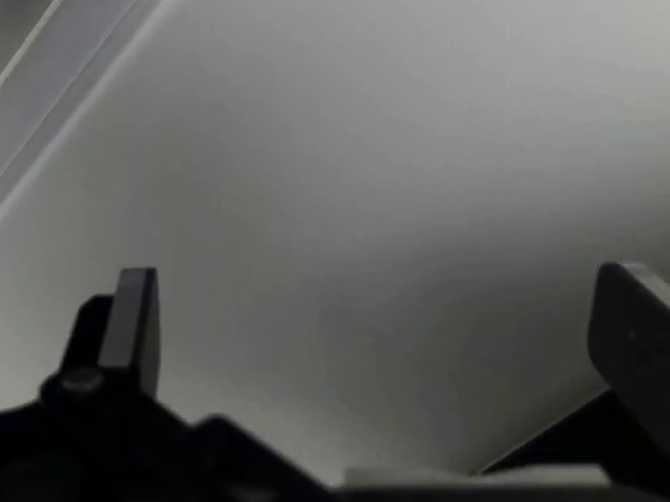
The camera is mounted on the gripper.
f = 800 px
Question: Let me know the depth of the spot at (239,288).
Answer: 33.5 cm.

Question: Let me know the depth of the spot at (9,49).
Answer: 55.0 cm.

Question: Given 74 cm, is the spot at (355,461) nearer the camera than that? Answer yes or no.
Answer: Yes.

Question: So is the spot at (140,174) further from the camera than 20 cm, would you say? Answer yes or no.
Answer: Yes.

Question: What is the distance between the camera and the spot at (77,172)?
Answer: 28.5 cm.

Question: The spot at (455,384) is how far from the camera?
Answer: 39.6 cm.

